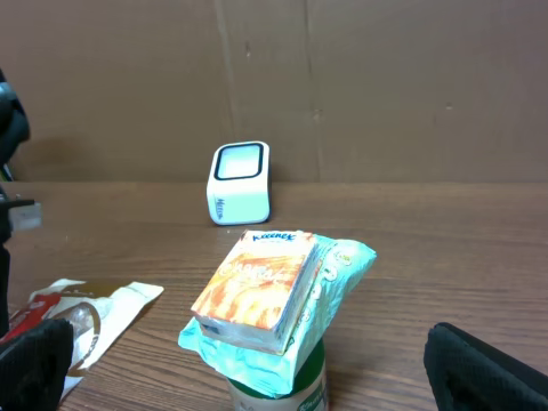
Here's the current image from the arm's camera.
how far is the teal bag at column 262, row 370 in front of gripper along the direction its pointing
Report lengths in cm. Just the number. 7
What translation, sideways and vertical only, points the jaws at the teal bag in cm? right: 1, then down: 9
